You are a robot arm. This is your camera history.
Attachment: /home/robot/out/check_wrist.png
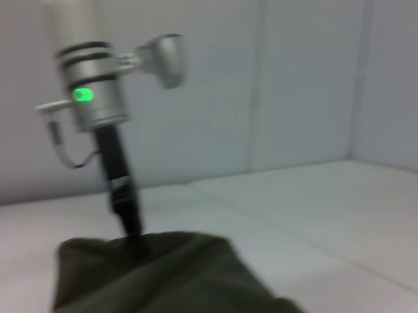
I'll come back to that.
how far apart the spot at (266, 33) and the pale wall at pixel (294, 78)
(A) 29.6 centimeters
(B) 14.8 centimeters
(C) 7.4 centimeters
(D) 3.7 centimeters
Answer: (B) 14.8 centimeters
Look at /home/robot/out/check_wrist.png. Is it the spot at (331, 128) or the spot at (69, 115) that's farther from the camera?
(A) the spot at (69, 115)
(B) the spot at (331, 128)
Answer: (B) the spot at (331, 128)
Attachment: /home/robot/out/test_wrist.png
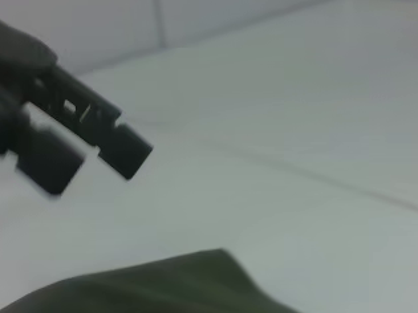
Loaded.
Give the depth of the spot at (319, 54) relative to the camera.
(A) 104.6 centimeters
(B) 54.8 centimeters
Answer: (A) 104.6 centimeters
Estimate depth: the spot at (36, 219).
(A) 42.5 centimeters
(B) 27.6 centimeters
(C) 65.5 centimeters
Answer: (C) 65.5 centimeters
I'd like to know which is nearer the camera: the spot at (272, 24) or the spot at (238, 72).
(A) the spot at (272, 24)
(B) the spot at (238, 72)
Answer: (B) the spot at (238, 72)
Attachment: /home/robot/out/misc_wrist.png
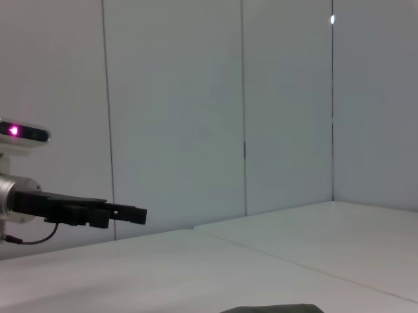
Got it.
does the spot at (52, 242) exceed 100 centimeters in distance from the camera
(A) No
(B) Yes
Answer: (A) No
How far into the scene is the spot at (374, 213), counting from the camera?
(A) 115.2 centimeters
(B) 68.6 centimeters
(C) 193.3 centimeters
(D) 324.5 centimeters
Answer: (A) 115.2 centimeters
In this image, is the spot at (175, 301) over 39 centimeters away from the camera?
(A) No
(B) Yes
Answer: (B) Yes
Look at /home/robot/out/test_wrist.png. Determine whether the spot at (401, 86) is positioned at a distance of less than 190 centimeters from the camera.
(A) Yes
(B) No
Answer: (A) Yes
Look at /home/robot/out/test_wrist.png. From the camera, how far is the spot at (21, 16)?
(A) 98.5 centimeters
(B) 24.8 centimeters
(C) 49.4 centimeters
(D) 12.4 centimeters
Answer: (A) 98.5 centimeters
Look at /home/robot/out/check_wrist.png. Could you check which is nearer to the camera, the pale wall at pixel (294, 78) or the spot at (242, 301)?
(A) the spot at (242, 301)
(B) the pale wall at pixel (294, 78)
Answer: (A) the spot at (242, 301)
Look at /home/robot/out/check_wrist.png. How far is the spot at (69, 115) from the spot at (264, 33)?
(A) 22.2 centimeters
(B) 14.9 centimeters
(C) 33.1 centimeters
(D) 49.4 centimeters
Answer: (D) 49.4 centimeters
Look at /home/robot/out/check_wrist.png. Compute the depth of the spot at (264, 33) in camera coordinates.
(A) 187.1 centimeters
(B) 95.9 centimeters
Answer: (B) 95.9 centimeters
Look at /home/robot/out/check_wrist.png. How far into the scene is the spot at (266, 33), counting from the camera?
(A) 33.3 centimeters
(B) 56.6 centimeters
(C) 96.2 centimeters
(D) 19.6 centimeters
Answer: (C) 96.2 centimeters
